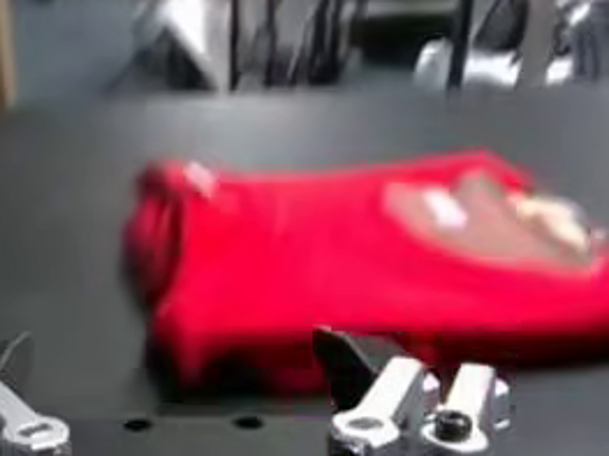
### Along the viewing direction, how far away is the point at (156, 91)? A rough figure will do.
11 ft

### So how far away from us is the point at (204, 31) in this picture? A rough figure will do.
11 ft

### What is the distance between the camera and the point at (415, 54)? A rough figure will do.
14 ft

### camera to the point at (49, 15) distance pls
A rough figure will do.
16 ft

### Tell me how far into the scene the point at (369, 15) sits, measured from the camera. A rough figure will do.
14 ft

### What's the distance between the point at (415, 54) and the point at (204, 31)? A rough figure will do.
4 ft

